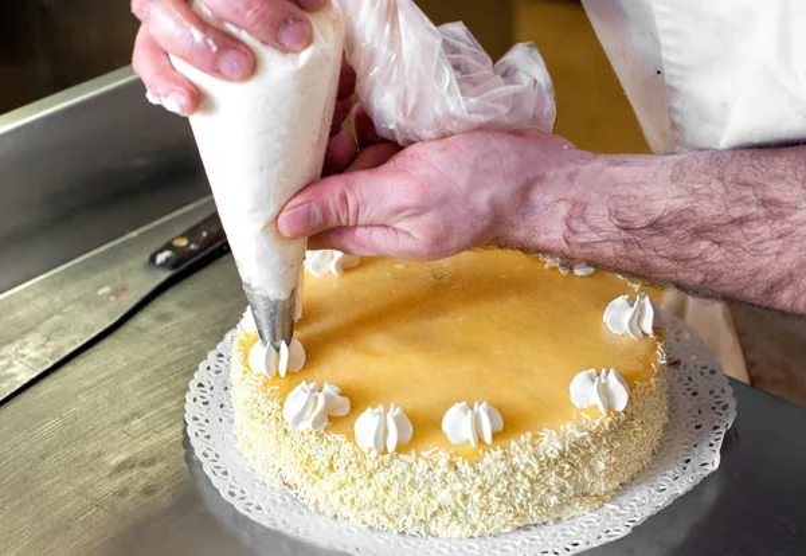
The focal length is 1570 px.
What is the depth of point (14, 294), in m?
1.10
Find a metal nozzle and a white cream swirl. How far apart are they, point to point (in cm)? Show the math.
Metal nozzle: at (273, 317), depth ≈ 89.3 cm
White cream swirl: at (313, 406), depth ≈ 87.2 cm
Gap across the image ≈ 5.4 cm
Depth gap = 89.3 − 87.2 = 2.1 cm
Distance = √(gap across the image² + depth gap²) = √(5.4² + 2.1²) = 5.8 cm
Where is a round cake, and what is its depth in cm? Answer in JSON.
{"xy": [457, 392], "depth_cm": 88.4}
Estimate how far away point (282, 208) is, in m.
0.83
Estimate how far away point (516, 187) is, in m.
0.87
